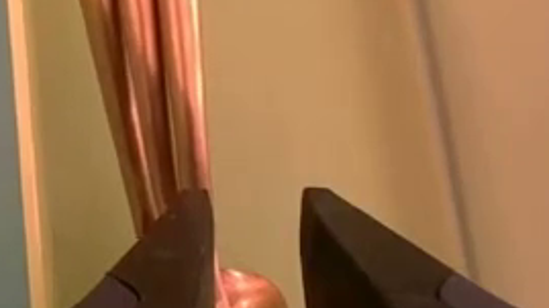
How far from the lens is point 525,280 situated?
0.177 m

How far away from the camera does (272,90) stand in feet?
0.604

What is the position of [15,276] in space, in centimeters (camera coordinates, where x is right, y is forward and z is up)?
(-5.9, 14.7, -2.8)

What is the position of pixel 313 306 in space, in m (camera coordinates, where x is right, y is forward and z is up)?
(0.005, 0.099, -0.022)

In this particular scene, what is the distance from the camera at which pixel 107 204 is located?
0.515 ft

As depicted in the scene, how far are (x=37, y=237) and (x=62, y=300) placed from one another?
17 millimetres

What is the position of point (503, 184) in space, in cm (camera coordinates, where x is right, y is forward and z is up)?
(5.8, 18.0, -0.8)

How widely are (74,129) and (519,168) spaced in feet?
0.362

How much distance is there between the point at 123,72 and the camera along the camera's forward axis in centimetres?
11.4

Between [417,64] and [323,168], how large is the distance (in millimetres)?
44

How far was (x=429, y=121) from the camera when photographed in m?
0.200

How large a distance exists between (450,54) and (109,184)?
0.328 ft

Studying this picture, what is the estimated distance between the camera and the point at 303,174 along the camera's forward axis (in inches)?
7.27

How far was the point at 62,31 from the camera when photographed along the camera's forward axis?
0.157m

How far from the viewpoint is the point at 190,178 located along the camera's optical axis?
0.387ft

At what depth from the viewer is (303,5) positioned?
0.632 ft
